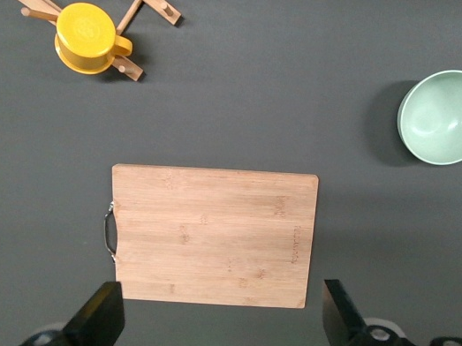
Should the TCP slide left or right to align with the wooden cutting board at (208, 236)?
=> Left
How much more forward travel do the fingers need to be level with the wooden cutting board? Roughly is fine.
=> Roughly 401 millimetres
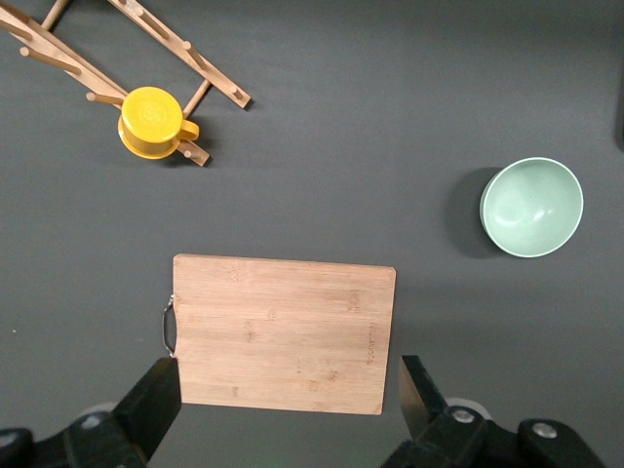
Should the TCP slide left or right to align with the wooden cutting board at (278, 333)?
=> Left
How much more forward travel do the fingers need to be level with the wooden cutting board? Roughly is fine.
=> Roughly 403 millimetres
